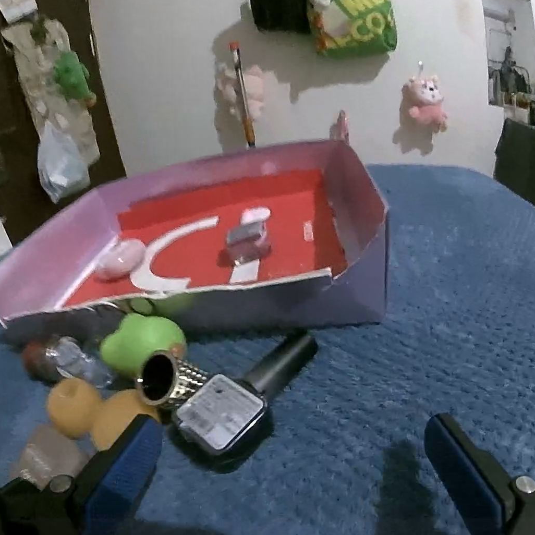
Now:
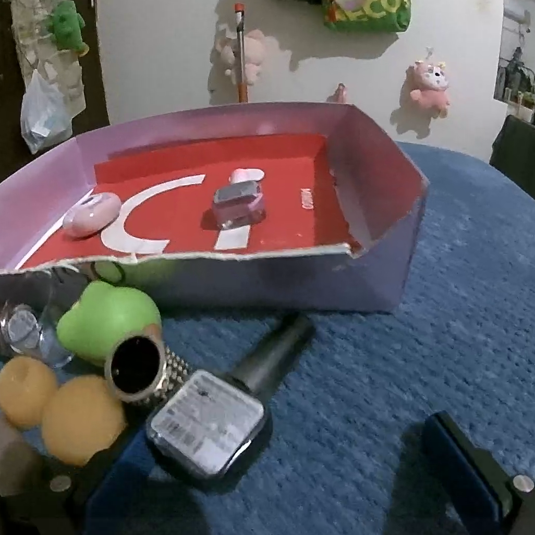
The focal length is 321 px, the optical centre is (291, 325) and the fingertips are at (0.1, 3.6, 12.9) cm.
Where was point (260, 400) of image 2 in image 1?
[263, 396]
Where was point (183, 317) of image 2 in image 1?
[207, 341]
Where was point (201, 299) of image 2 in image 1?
[219, 324]
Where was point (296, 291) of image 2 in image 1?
[297, 312]
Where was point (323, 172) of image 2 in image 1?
[322, 205]
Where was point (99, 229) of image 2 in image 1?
[128, 272]
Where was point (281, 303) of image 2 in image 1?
[285, 322]
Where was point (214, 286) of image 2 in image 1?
[229, 313]
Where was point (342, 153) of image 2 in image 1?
[336, 185]
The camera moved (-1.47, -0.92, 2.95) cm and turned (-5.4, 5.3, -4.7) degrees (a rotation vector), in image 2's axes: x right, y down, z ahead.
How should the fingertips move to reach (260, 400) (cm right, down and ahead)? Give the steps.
Match in image 1: (263, 396)
Lens distortion: small
With the camera's turn undone = (263, 396) rotated by (5.4, -5.3, 4.7) degrees = (229, 362)
Disparity in y = 362 - 400 = -38 px
Pixels from centre = 362 - 325 = 37 px
Depth = (focal length * move down - pixels from centre * move ahead) / disparity = (321 * (-0.92) - 37 * 2.95) / (-38) = (-295.32 - 109.15) / (-38) = -404.47 / (-38) = 10.6 cm
Right of the camera = (x - centre x) * depth / focal length = (260 - 291) * 10.6 / 321 = -1.0 cm
Down from the camera = (y - centre y) * depth / focal length = (400 - 325) * 10.6 / 321 = 2.5 cm
From the fingertips = (right, down, depth) - fingertips = (-1.0, 2.5, 10.6) - (0.1, 3.6, 12.9) = (-1.1, -1.1, -2.3) cm
Between the fingers? maybe
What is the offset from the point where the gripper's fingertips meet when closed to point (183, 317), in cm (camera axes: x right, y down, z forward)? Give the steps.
Match in image 1: (207, 341)
Lens distortion: too large to triangulate
Estimated depth: about 15.3 cm
Right of the camera: about -5.4 cm
Down from the camera: about -0.4 cm
From the fingertips = (right, down, depth) - fingertips = (-5.4, -0.4, 15.3) - (0.1, 3.6, 12.9) = (-5.5, -4.0, 2.4) cm
Between the fingers? no
